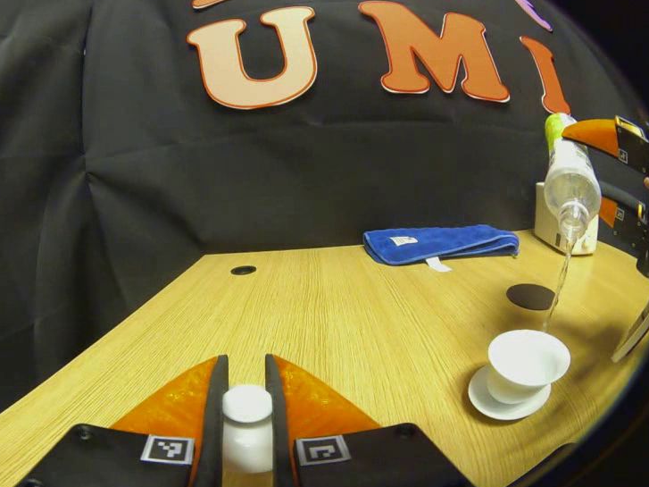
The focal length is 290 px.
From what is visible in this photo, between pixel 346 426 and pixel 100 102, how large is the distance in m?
0.868

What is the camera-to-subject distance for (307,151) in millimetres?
649

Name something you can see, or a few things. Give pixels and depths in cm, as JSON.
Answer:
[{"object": "fragile lid", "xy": [247, 428], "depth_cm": 8.9}]

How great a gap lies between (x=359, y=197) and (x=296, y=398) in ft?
2.072

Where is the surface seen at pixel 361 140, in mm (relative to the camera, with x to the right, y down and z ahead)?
(99, -271, 641)

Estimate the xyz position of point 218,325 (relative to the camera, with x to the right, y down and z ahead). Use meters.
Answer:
(-0.149, 0.138, 0.381)

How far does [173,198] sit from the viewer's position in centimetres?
64.7

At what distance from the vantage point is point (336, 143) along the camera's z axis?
2.109 ft

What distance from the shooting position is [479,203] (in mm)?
701

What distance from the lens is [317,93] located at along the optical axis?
0.593 metres

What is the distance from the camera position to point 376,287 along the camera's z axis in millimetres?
502

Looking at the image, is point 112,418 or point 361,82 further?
point 361,82

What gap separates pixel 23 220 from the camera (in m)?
0.330

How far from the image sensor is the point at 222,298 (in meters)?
0.479

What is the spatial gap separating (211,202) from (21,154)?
1.612ft

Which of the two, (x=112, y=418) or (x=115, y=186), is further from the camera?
(x=115, y=186)

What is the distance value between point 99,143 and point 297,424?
816 millimetres
